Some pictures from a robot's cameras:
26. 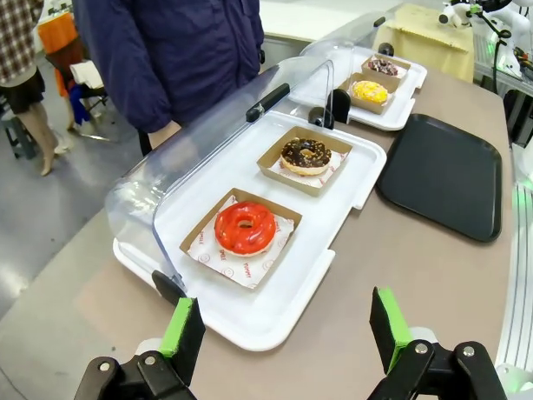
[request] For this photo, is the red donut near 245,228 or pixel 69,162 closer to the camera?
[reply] red donut near 245,228
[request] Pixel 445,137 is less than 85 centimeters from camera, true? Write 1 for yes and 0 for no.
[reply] 1
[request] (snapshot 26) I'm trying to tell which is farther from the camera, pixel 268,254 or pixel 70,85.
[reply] pixel 70,85
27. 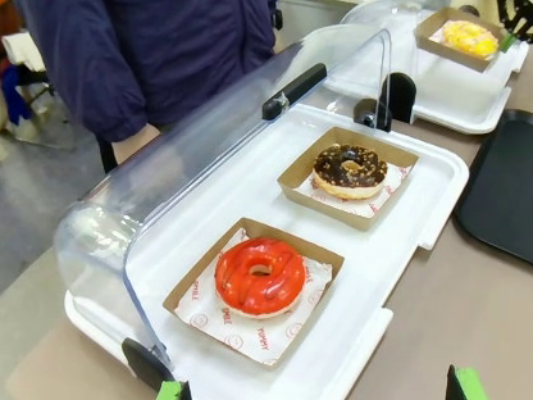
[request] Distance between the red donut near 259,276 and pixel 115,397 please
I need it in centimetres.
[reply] 18.7
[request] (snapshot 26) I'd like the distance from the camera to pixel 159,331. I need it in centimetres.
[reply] 38.9
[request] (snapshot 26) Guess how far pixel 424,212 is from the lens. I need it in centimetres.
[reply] 51.6
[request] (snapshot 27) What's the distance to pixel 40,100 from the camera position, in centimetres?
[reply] 266.4
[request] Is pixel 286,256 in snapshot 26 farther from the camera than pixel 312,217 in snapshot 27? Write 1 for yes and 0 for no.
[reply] 0
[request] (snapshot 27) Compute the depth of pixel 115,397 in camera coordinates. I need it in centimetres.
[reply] 40.6
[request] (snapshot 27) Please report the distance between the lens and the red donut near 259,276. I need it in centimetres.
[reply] 45.9
